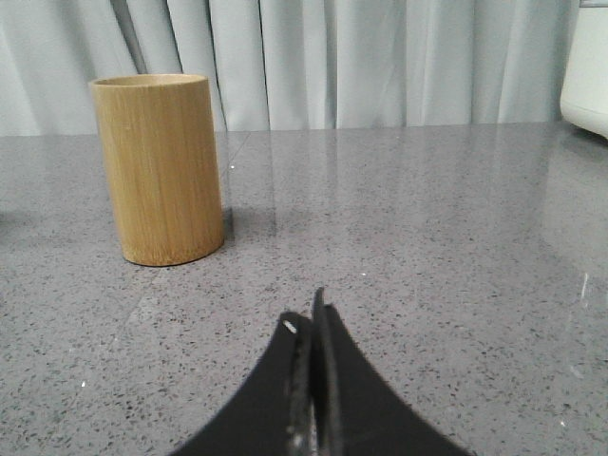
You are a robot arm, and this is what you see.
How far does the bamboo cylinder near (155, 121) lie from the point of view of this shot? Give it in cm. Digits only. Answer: 30.9
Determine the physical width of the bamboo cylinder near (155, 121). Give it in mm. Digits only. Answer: 76
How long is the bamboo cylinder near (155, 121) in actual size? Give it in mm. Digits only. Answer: 149
